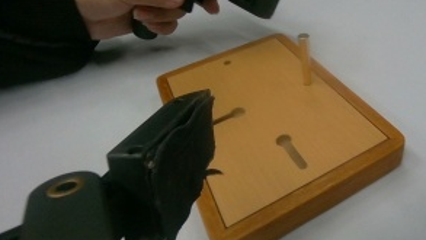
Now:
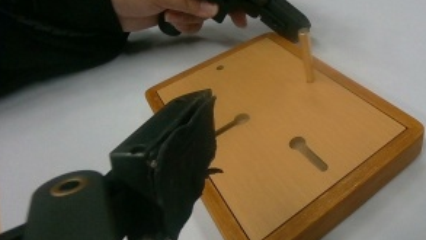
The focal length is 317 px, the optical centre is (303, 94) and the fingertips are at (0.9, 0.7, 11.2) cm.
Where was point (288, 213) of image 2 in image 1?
[263, 203]
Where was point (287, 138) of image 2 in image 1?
[275, 135]
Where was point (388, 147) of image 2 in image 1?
[367, 154]
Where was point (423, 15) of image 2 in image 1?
[390, 25]
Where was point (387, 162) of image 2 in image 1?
[362, 167]
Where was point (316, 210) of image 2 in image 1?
[288, 203]
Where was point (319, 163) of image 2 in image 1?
[299, 161]
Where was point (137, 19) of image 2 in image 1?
[106, 23]
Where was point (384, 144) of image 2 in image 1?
[363, 151]
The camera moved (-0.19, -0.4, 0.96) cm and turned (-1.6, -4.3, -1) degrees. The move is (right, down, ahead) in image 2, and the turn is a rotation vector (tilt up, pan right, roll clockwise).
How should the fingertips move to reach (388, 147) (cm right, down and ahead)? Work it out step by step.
Match in image 1: (367, 154)
Lens distortion: small
With the camera's turn undone = (367, 154) rotated by (1.6, 4.3, 1) degrees = (391, 147)
Parallax in x = 391 - 388 = 3 px, too small to triangulate
Estimated depth: about 17.3 cm
Right of the camera = (x - centre x) * depth / focal length = (388 - 303) * 17.3 / 317 = 4.6 cm
Down from the camera = (y - centre y) * depth / focal length = (147 - 94) * 17.3 / 317 = 2.9 cm
Offset = (right, down, depth) - fingertips = (4.6, 2.9, 17.3) - (0.9, 0.7, 11.2) = (3.7, 2.2, 6.1) cm
Is that point where the fingertips would close? no
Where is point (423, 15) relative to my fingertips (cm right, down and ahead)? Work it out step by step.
Match in image 1: (390, 25)
Lens distortion: small
With the camera's turn undone = (390, 25) rotated by (1.6, 4.3, 1) degrees = (418, 16)
Parallax in x = 418 - 423 = -5 px, too small to triangulate
Estimated depth: about 31.8 cm
Right of the camera: about 12.2 cm
Down from the camera: about -8.0 cm
Offset = (right, down, depth) - fingertips = (12.2, -8.0, 31.8) - (0.9, 0.7, 11.2) = (11.3, -8.7, 20.6) cm
Is that point where the fingertips would close? no
